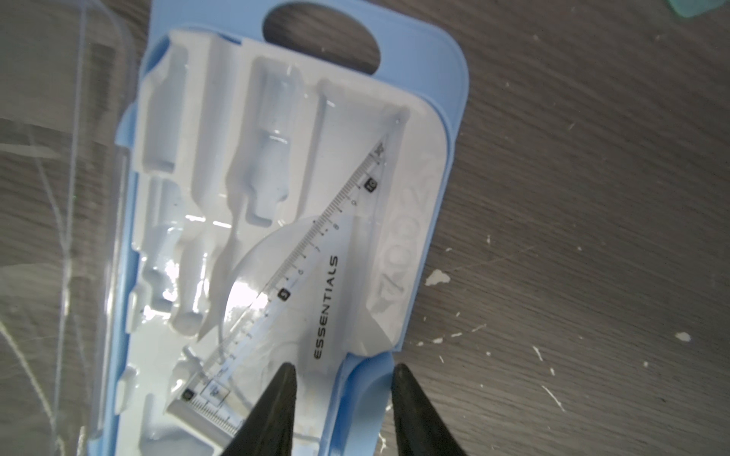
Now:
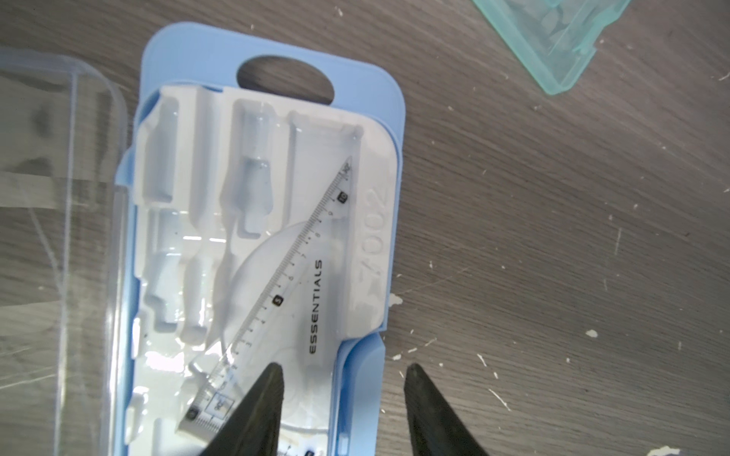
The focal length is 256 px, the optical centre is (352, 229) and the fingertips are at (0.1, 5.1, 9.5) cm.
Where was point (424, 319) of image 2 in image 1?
[474, 301]
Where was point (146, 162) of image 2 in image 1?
[149, 123]
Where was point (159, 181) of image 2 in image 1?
[161, 146]
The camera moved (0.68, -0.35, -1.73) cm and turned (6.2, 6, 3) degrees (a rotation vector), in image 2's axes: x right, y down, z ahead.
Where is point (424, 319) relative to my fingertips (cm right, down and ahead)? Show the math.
Same point in image 1: (474, 301)
Lens distortion: small
Corrected for the turn = (474, 301) rotated by (-6.2, -6, -3) degrees = (450, 322)
Parallax in x = 450 - 424 = 26 px
Pixels from centre = 450 - 352 = 98 px
Depth = (focal length × move right - pixels from centre × move ahead) / parallax = (256 × 0.68 - 98 × (-1.73)) / 26 = (174.08 - (-169.54)) / 26 = 343.62 / 26 = 13.2 cm
Right of the camera ≈ 3.7 cm
Down from the camera ≈ 4.3 cm
From the fingertips = (right, down, depth) - fingertips = (3.7, 4.3, 13.2) - (0.1, 5.1, 9.5) = (3.6, -0.8, 3.7) cm
Would the fingertips close on that exact spot? no
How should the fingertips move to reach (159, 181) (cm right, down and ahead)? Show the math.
Same point in image 1: (161, 146)
Lens distortion: small, but non-square pixels can throw off triangulation
Depth by eye ≈ 9.1 cm
Right of the camera = (x - centre x) × depth / focal length = (159 - 352) × 9.1 / 256 = -6.9 cm
Down from the camera = (y - centre y) × depth / focal length = (181 - 229) × 9.1 / 256 = -1.7 cm
From the fingertips = (right, down, depth) - fingertips = (-6.9, -1.7, 9.1) - (0.1, 5.1, 9.5) = (-7.0, -6.8, -0.4) cm
Would the fingertips close on that exact spot? no
